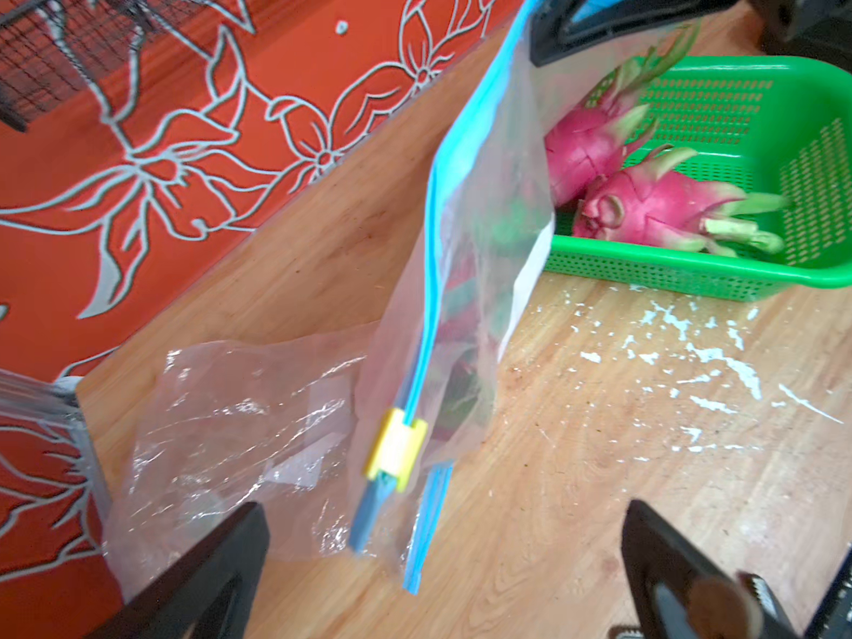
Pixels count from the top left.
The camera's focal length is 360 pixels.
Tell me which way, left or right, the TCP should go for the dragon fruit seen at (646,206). right
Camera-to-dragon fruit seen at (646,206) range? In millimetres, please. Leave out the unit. 337
